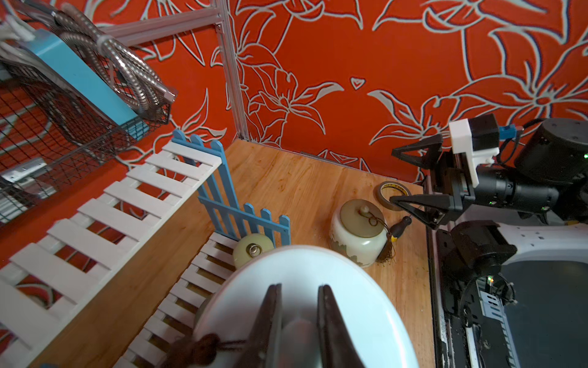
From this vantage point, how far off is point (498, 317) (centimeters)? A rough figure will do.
Depth: 42 centimetres.
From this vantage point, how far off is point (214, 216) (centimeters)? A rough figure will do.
Depth: 48 centimetres.
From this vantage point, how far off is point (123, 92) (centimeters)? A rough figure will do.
Depth: 34 centimetres.
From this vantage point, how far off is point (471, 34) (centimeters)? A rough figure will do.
Depth: 47 centimetres.
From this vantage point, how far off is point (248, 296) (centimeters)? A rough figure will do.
Depth: 10 centimetres.
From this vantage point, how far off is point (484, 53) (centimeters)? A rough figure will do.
Depth: 48 centimetres.
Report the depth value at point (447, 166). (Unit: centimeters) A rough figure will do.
About 33 centimetres.
